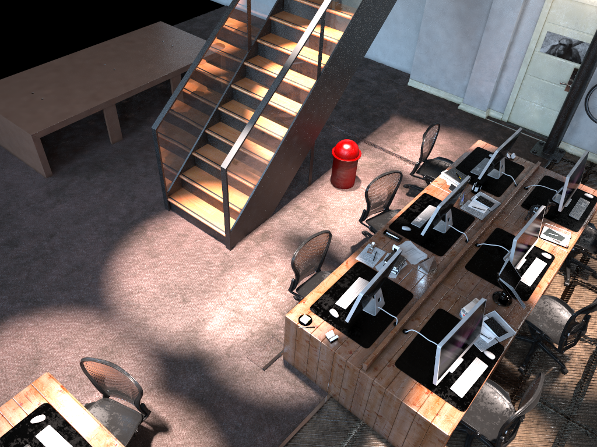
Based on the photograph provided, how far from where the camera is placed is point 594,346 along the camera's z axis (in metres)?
5.69

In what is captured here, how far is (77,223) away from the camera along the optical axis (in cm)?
668

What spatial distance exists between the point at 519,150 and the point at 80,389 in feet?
23.6

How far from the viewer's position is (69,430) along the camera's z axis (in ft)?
13.0

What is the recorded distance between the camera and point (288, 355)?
17.2ft

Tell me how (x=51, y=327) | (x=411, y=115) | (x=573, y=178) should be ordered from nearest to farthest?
(x=51, y=327) → (x=573, y=178) → (x=411, y=115)

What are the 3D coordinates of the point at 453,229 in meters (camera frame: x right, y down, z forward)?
(1.75, 0.07, 5.85)

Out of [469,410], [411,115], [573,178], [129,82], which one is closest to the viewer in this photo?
[469,410]

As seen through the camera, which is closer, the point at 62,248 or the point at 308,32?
the point at 308,32

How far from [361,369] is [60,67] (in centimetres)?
677

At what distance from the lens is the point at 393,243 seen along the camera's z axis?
5.65m

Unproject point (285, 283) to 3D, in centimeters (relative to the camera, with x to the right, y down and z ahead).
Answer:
(-15, 71, 611)

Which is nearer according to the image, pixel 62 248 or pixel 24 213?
pixel 62 248

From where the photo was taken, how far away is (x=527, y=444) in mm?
4843

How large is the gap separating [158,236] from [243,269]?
124 cm

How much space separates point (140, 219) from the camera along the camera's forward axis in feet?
22.3

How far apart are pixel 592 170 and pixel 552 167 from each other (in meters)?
0.61

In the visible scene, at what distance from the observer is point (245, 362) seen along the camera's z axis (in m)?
5.31

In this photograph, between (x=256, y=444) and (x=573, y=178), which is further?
(x=573, y=178)

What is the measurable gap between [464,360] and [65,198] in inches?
215

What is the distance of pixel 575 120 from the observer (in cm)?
816

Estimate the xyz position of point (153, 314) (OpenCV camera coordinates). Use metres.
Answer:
(-1.60, 1.01, 5.70)

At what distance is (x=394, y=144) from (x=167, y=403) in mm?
5333
